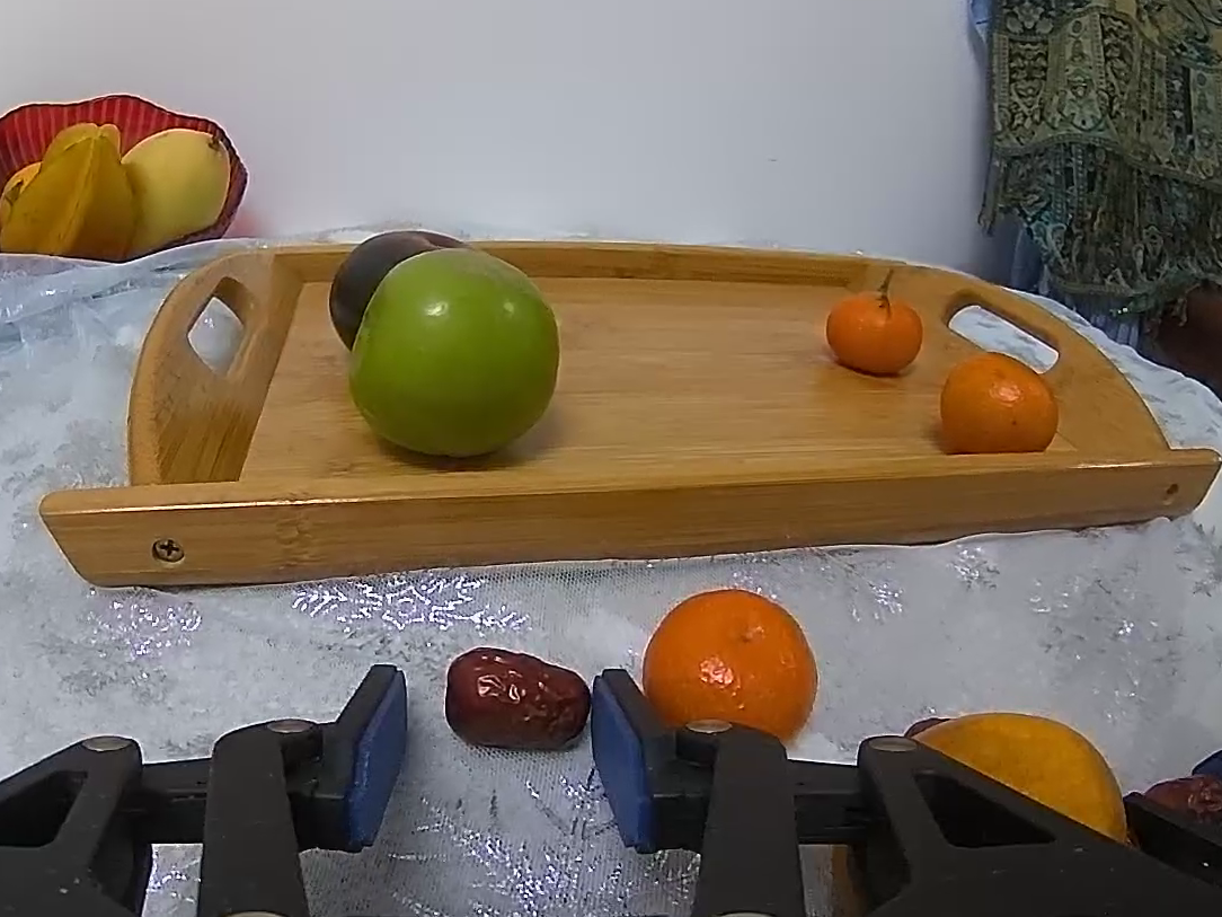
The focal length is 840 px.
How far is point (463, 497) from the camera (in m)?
0.194
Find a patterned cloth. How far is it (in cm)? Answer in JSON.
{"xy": [1153, 59], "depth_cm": 57.1}
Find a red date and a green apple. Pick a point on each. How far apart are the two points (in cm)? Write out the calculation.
Red date: at (516, 715), depth ≈ 15.1 cm
Green apple: at (454, 352), depth ≈ 21.6 cm
Gap across the image ≈ 7.8 cm
Depth gap = 21.6 − 15.1 = 6.5 cm
Distance = √(gap across the image² + depth gap²) = √(7.8² + 6.5²) = 10.2 cm
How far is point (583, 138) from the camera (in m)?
0.681
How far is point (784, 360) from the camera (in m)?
0.332
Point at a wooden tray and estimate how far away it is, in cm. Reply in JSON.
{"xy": [623, 521], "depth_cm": 20.4}
